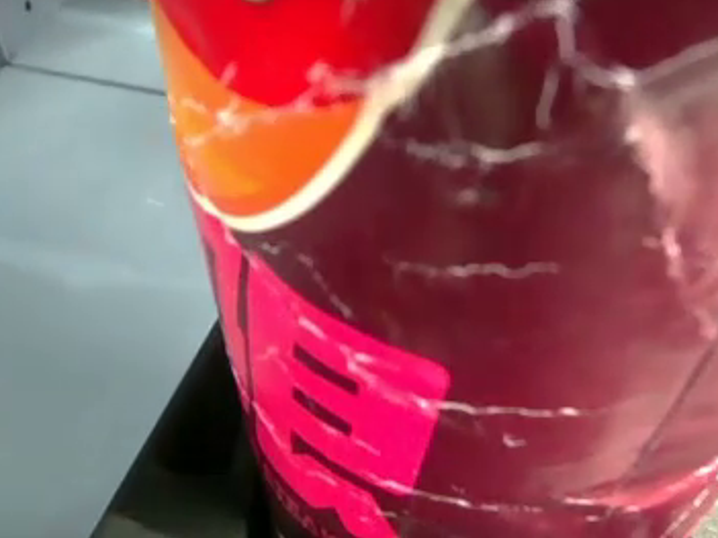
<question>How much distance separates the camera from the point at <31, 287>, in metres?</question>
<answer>0.242 m</answer>
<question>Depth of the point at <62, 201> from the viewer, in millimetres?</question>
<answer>279 mm</answer>
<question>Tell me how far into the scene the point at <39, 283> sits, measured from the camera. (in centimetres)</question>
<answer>24.4 cm</answer>
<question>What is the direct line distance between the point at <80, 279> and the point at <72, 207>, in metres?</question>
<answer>0.043 m</answer>
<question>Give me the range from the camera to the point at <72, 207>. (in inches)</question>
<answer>10.9 in</answer>
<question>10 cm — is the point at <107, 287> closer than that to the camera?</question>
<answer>No</answer>
